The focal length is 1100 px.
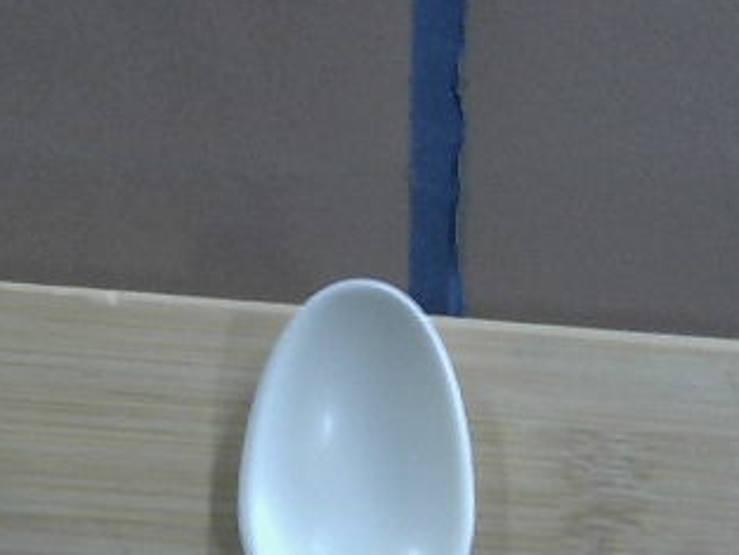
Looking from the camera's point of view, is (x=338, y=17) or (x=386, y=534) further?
(x=338, y=17)

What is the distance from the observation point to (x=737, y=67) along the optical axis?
0.201m

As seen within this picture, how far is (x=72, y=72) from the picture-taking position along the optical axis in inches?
7.49

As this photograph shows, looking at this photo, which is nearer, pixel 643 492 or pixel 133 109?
pixel 643 492

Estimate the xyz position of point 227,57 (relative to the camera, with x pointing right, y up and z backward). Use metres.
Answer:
(-0.025, 0.039, -0.193)

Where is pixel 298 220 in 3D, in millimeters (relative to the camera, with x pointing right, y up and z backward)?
(-12, 10, -188)

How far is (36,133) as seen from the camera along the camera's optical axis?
18.7 cm

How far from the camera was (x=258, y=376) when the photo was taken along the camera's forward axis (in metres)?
0.167

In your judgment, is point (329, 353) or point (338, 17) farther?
point (338, 17)

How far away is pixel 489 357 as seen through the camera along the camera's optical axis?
17.0 cm

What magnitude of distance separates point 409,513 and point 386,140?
2.66 inches

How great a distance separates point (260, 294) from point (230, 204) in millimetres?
17

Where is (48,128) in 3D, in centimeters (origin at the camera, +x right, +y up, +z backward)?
(-5.6, 2.6, -18.8)

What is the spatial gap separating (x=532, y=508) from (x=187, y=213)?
7.5 centimetres

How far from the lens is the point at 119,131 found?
0.189 m

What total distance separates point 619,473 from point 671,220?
0.049 m

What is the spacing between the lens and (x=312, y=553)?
15.5 centimetres

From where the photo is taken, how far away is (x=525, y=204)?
0.192 meters

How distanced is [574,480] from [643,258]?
4.5cm

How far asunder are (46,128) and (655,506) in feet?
0.385

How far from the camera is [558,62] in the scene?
198 millimetres
